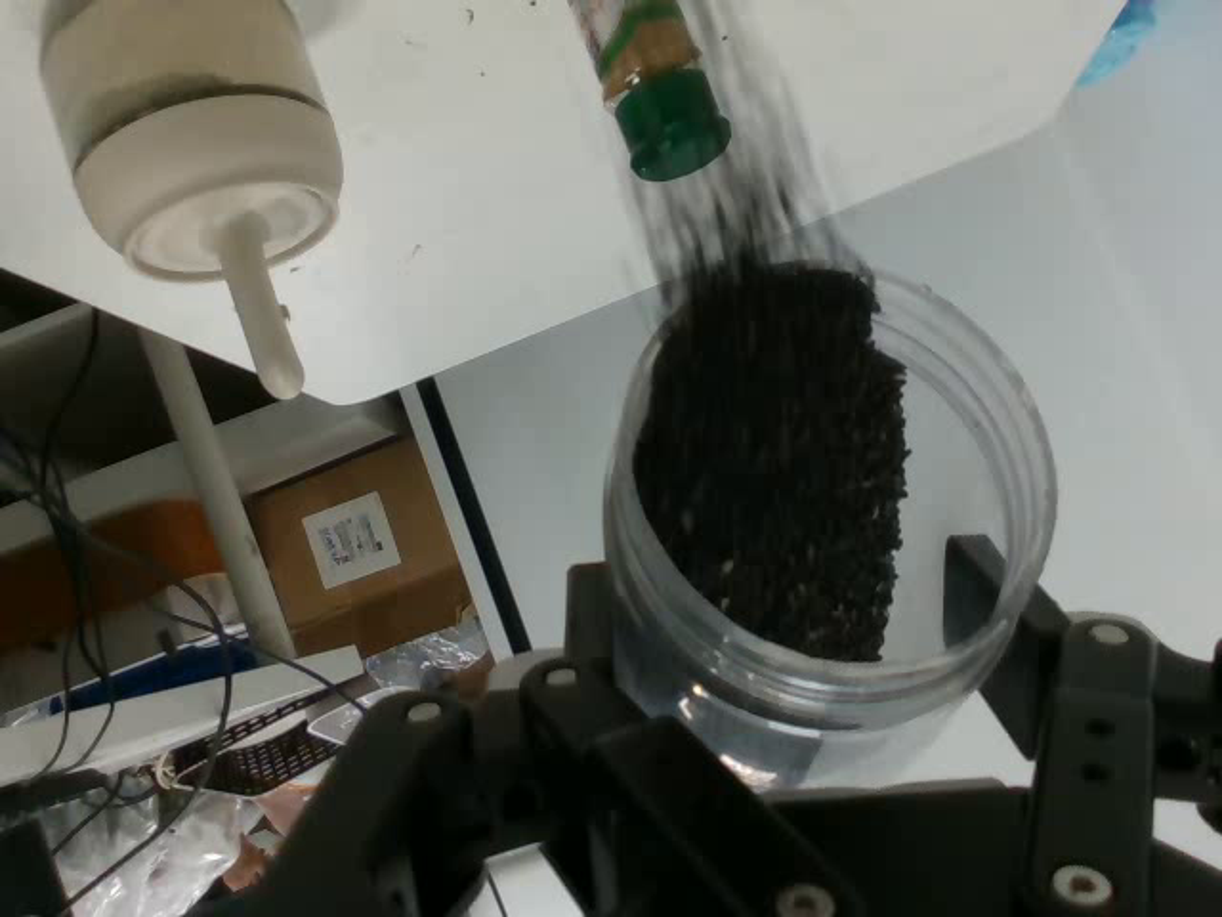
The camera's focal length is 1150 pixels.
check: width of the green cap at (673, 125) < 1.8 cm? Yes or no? no
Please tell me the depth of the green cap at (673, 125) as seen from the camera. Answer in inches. 15.0
